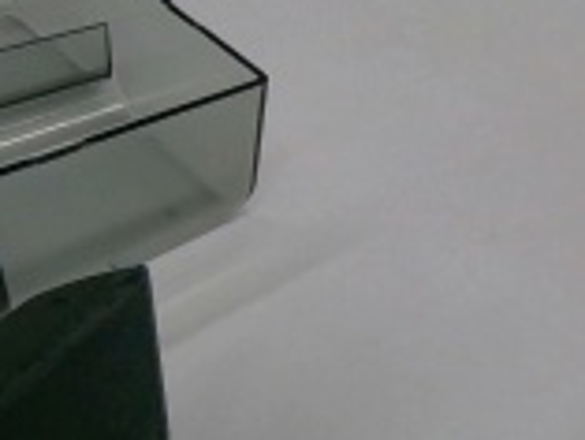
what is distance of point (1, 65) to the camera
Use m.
About 0.232 m.
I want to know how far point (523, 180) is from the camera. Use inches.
9.5 in.
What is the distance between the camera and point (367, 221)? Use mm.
Point (367, 221) sits about 224 mm away.
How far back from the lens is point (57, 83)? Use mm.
About 242 mm from the camera.
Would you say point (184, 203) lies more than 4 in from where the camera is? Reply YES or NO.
YES
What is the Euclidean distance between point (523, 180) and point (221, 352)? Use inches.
The distance is about 4.3 in.
